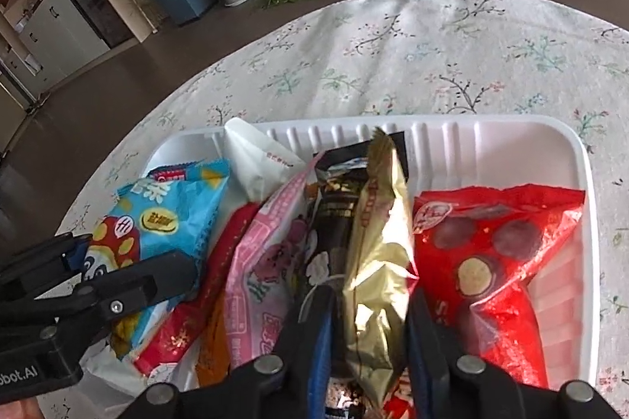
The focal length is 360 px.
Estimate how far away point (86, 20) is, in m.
2.152
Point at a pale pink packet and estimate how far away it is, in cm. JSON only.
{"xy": [268, 255], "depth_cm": 13.3}
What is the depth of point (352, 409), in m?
0.119
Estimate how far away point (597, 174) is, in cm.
16.1
